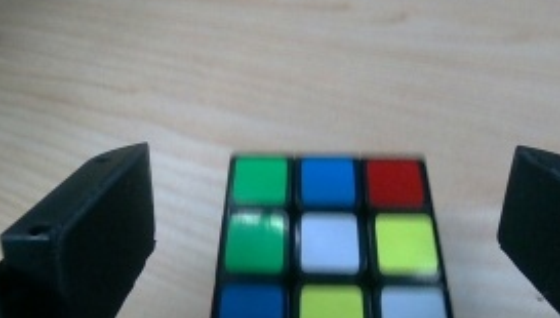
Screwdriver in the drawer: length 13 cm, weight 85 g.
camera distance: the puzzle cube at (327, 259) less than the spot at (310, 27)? Yes
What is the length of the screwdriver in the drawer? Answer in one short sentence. The screwdriver is 13 cm long.
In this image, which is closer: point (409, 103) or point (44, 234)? Point (44, 234)
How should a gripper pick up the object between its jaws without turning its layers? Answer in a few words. Grip opposite sides gently and evenly
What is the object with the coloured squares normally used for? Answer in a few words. Solving as a puzzle
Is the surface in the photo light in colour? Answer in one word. Yes
